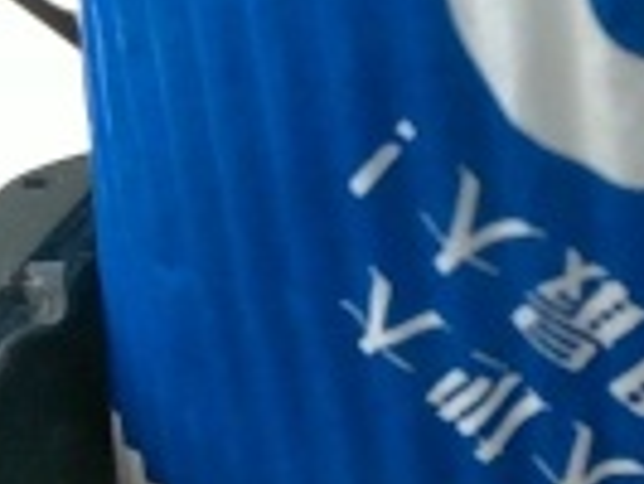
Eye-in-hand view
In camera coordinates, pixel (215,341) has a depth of 0.064 m.
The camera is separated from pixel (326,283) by 0.058 m.
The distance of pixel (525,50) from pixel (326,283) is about 0.017 m.
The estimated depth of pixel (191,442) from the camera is 0.069 m.
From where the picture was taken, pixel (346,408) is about 0.061 m away.
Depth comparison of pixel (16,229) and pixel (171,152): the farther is pixel (16,229).
